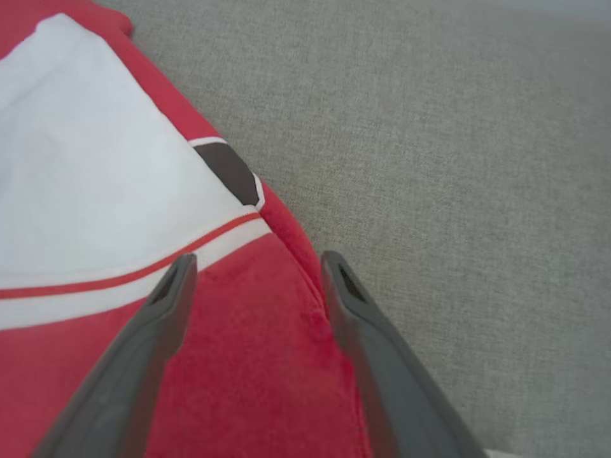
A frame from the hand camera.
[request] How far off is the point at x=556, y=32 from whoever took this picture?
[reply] Somewhere near 20.6 cm.
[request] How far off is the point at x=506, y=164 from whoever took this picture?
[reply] Somewhere near 16.6 cm.
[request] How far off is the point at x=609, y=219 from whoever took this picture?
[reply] Somewhere near 16.5 cm.
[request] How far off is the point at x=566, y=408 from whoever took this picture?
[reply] Somewhere near 13.6 cm.
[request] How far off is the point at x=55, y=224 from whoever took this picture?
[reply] Somewhere near 12.4 cm.
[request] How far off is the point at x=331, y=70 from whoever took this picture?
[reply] Somewhere near 17.1 cm.
